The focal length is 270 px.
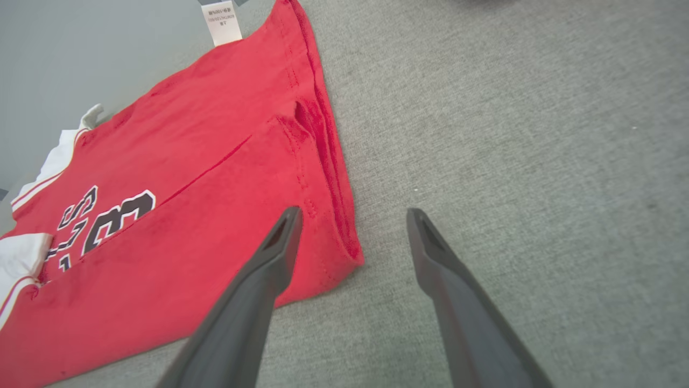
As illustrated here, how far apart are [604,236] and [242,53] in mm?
256

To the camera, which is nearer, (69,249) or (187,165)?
(187,165)

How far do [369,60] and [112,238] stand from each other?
220 millimetres

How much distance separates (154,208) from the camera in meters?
0.186

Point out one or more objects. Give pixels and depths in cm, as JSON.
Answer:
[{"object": "garment", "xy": [215, 178], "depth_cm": 17.0}]

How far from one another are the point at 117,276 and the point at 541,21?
0.296 meters

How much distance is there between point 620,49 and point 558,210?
8.0cm

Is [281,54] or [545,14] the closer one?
[545,14]

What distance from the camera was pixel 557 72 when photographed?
117 millimetres

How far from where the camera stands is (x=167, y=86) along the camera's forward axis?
0.249 meters

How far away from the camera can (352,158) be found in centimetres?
14.1

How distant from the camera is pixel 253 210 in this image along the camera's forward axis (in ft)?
0.493

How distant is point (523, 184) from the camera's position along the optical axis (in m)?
0.106

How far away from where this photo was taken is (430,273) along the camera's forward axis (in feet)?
0.259

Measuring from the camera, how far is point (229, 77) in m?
0.217

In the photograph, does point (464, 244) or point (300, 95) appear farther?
point (300, 95)

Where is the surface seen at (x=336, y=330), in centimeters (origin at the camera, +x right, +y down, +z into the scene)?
(-0.3, 6.0, 11.5)

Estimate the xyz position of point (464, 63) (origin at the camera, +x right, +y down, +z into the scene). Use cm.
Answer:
(6.2, -6.6, 13.7)
